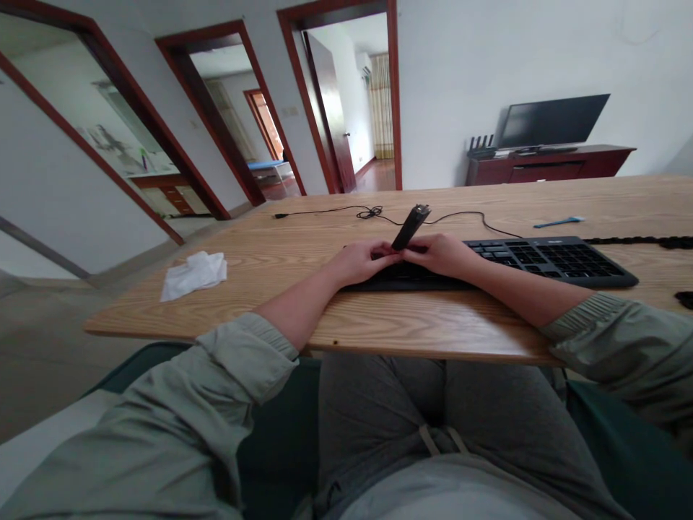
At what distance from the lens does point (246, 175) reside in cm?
279.8

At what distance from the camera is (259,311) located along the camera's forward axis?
265 mm

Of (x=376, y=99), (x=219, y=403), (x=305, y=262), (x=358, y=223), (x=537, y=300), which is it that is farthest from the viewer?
(x=376, y=99)

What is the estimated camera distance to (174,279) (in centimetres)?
46.7

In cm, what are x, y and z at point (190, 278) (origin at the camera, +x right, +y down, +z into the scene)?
(-29.4, 4.7, 45.8)

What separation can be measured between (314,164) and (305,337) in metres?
2.66

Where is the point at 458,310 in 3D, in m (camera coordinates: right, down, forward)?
(0.150, 0.089, 0.285)

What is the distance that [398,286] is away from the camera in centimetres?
33.9

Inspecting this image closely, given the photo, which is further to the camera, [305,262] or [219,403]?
[305,262]

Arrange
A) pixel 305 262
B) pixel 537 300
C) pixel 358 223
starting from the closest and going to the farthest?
pixel 537 300
pixel 305 262
pixel 358 223

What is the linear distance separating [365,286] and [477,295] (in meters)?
0.16

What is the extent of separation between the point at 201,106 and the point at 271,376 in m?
3.17

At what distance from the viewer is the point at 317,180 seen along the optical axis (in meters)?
2.56

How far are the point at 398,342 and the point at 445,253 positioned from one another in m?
0.16

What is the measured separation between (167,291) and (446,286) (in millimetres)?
487

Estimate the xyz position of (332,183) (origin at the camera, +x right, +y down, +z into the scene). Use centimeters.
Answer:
(-15.4, -120.0, 265.9)

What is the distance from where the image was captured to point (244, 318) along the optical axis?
256 mm

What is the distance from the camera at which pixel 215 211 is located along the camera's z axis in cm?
277.2

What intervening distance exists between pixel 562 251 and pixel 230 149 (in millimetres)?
3480

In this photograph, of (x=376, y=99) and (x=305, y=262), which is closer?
(x=305, y=262)

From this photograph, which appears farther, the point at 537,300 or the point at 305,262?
the point at 305,262

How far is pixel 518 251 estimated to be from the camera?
0.35m

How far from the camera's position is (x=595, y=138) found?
5.210ft
